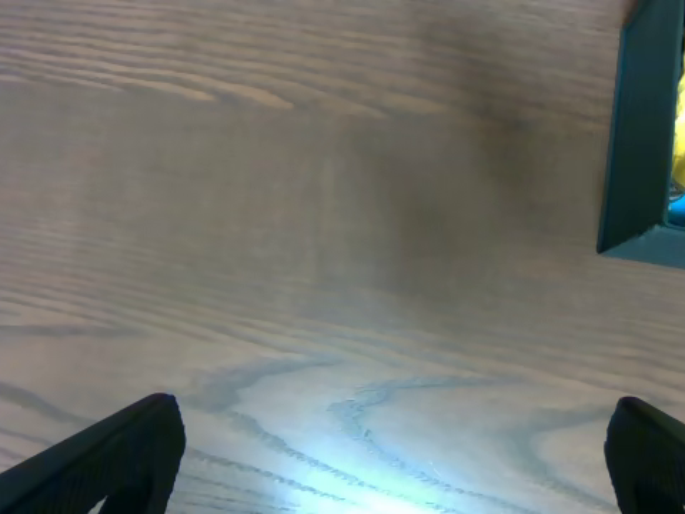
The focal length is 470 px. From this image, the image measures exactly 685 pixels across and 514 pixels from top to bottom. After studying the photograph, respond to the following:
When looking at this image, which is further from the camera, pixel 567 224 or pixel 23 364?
pixel 23 364

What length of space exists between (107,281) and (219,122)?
14.2 centimetres

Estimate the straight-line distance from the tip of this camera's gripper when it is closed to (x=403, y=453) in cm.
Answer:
22.7

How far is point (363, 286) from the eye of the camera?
0.323 m

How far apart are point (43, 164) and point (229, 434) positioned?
247mm

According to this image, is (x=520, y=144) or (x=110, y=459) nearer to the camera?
(x=110, y=459)

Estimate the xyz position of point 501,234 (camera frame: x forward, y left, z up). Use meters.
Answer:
(0.316, -0.112, 0.016)

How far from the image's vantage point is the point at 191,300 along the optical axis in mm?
338

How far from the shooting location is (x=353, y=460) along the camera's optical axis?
0.302 meters

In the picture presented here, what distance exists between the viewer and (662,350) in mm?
287

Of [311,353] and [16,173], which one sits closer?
[311,353]

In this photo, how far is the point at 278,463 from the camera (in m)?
0.309

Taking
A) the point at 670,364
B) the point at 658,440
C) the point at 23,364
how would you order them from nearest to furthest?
the point at 658,440, the point at 670,364, the point at 23,364

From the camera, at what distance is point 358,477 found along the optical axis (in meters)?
0.300

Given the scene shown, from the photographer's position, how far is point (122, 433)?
82mm

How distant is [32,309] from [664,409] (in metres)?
0.441

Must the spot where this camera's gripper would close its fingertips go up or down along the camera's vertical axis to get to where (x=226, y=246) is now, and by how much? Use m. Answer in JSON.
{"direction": "up", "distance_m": 0.042}

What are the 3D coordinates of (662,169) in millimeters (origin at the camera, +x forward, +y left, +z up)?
(229, -171, 47)

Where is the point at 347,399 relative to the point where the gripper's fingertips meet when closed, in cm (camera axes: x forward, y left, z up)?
(21.5, 0.5, -6.1)

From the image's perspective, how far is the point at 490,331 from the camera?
1.001 feet

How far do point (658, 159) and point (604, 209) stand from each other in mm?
75

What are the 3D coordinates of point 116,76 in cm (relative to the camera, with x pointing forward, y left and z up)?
(38.0, 17.6, 14.1)

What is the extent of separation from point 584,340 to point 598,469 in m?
0.082

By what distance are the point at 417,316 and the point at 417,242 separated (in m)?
0.052

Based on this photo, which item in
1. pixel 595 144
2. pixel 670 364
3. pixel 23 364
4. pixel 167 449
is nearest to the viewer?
pixel 167 449

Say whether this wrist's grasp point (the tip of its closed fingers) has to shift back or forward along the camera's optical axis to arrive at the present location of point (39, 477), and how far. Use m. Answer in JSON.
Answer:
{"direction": "back", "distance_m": 0.028}

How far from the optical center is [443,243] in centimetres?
32.1
